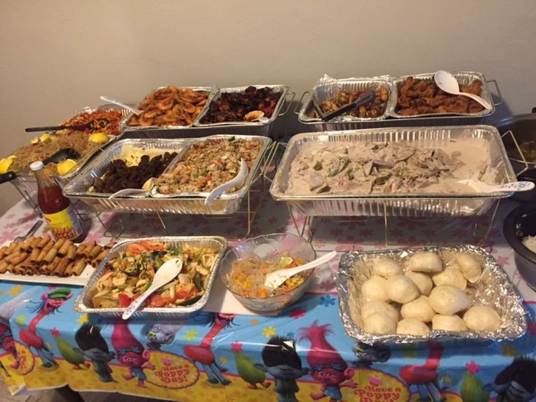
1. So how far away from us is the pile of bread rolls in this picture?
1.02 m.
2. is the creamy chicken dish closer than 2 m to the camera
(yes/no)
Yes.
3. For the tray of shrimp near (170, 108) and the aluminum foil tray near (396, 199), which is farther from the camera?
The tray of shrimp.
